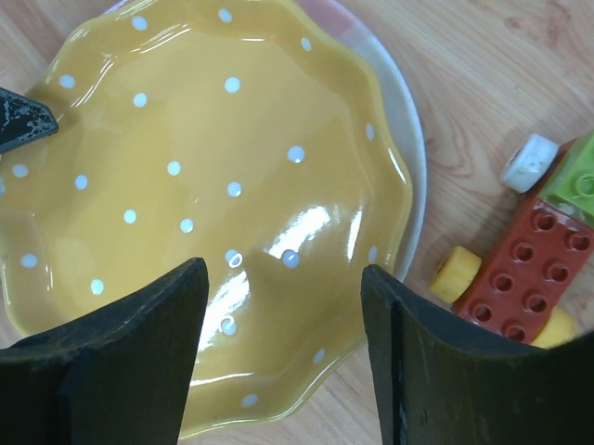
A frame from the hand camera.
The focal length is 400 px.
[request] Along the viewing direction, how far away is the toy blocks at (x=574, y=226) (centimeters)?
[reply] 17.0
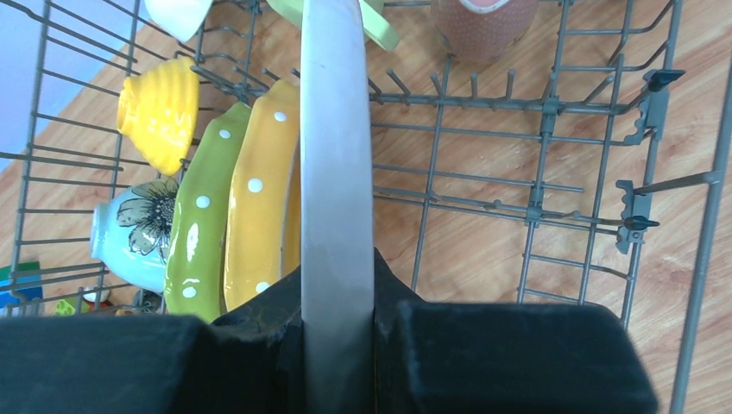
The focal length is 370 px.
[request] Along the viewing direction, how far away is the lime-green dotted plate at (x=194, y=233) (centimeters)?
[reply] 20.5
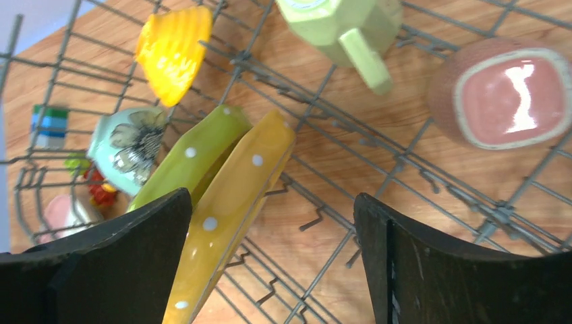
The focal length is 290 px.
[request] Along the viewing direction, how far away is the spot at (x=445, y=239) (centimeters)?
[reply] 8.4
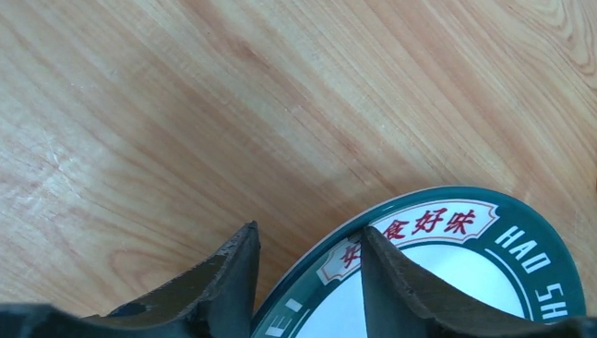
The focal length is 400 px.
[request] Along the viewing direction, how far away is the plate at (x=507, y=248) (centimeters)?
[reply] 18.1
